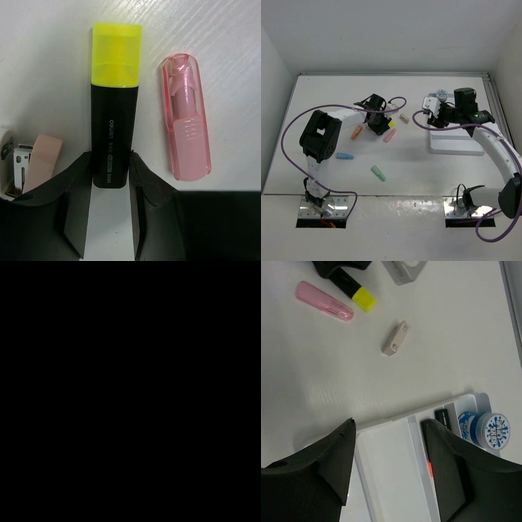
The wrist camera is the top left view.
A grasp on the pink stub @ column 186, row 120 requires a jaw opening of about 2.4 cm.
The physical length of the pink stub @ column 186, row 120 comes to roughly 8.5 cm.
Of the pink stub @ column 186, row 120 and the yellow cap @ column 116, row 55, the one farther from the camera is the pink stub.
